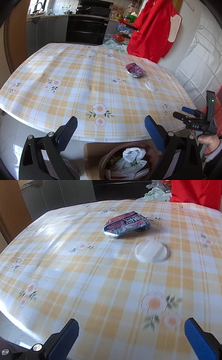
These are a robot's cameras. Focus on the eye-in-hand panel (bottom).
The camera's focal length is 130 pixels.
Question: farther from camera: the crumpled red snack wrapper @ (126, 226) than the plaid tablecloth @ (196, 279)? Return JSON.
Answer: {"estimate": true}

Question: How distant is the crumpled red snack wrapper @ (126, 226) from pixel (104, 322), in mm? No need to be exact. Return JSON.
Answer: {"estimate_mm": 228}

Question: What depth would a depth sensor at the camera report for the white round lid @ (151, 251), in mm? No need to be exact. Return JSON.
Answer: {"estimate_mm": 256}

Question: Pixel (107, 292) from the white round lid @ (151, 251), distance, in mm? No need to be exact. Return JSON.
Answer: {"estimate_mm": 122}

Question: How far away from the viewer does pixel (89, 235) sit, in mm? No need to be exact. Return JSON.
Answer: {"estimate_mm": 363}

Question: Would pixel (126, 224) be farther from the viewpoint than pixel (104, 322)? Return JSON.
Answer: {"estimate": true}

